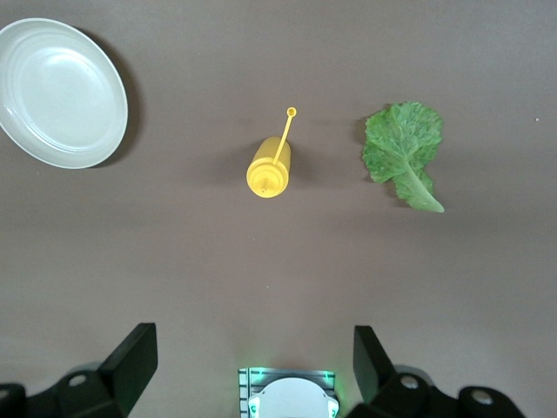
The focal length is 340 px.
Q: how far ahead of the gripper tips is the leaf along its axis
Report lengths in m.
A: Around 0.325 metres forward.
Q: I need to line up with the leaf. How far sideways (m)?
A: Roughly 0.187 metres to the right.
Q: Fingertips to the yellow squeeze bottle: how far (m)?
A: Something like 0.227 metres.
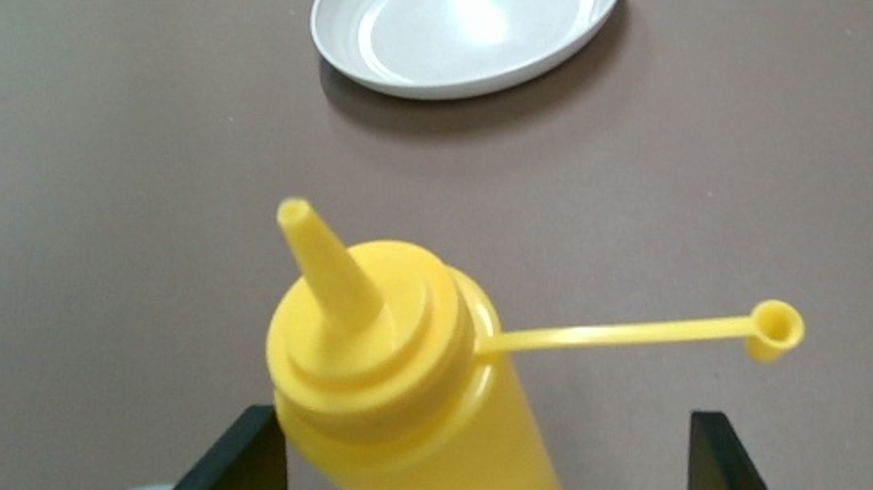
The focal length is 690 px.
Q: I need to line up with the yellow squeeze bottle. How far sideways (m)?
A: Roughly 0.011 metres to the left.
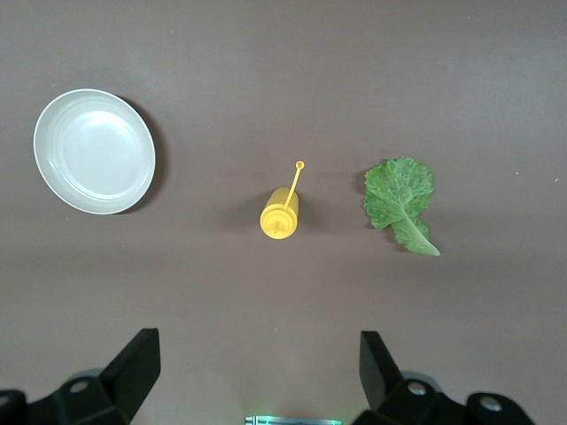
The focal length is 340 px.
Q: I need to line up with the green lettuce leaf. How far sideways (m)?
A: Roughly 0.196 metres to the right.
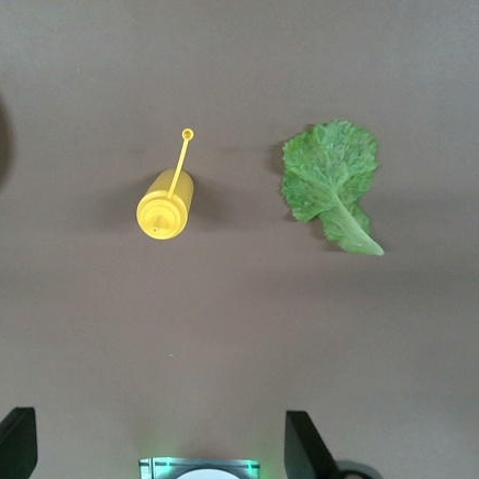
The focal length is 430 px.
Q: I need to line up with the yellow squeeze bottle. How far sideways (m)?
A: Roughly 0.013 metres to the left.
